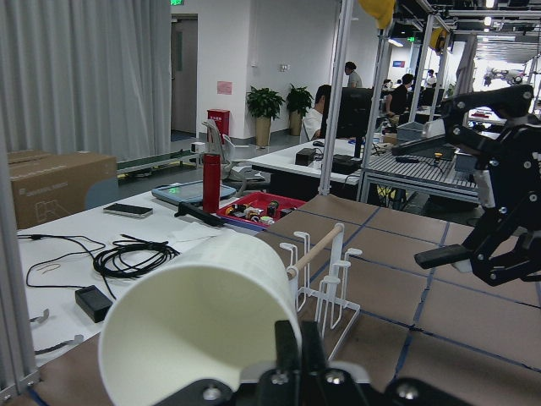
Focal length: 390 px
The depth of point (x=252, y=255) is 0.19 m.
distance from point (x=171, y=228) to point (x=64, y=86) is roughly 2.92 m
Point (x=64, y=86) is at a depth of 3.52 m.
A straight line from point (x=325, y=221) to point (x=511, y=312) would be 0.59 m long.
